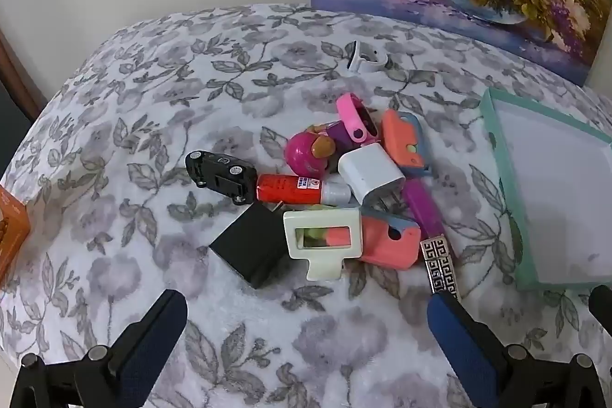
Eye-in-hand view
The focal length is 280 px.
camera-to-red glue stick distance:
22.4 cm
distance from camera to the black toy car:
22.5 cm
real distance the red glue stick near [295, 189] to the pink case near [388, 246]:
8.4 cm
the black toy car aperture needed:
3.4 cm
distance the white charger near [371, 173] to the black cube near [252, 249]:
10.9 cm
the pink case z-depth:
19.8 cm
